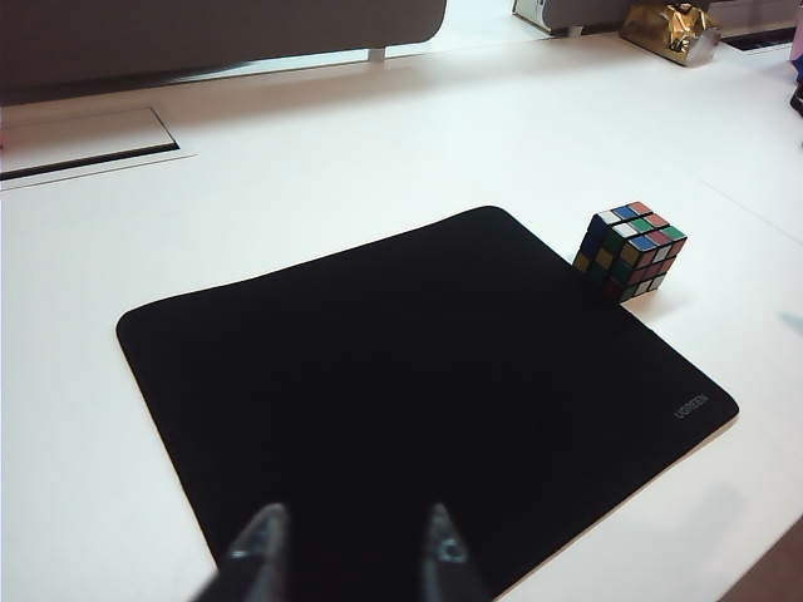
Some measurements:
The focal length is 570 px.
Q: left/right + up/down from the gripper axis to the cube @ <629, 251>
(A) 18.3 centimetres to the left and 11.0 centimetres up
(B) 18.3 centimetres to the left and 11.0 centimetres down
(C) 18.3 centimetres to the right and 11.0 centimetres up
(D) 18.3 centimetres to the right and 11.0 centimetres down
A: (D)
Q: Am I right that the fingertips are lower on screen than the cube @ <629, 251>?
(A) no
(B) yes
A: (B)
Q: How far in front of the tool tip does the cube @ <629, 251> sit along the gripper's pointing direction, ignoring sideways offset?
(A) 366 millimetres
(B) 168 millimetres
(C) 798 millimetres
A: (A)
